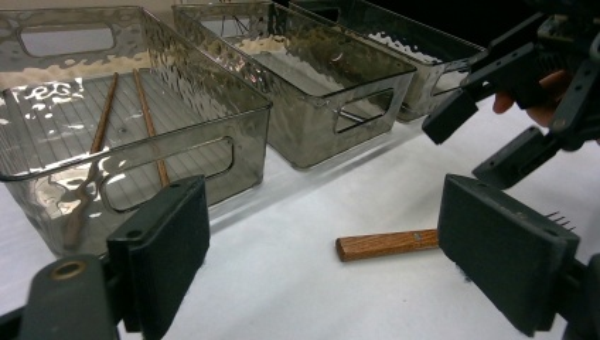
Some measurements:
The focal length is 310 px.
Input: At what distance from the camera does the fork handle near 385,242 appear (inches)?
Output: ~8.8 inches
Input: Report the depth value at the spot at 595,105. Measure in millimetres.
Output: ~154 millimetres
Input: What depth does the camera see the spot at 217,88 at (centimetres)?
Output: ~27.4 centimetres
